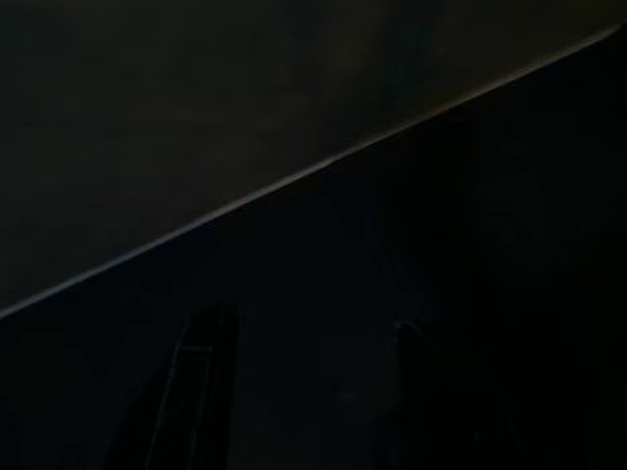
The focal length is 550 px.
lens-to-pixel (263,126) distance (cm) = 44.7
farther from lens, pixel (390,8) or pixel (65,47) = pixel (390,8)
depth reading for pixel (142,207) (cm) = 49.1
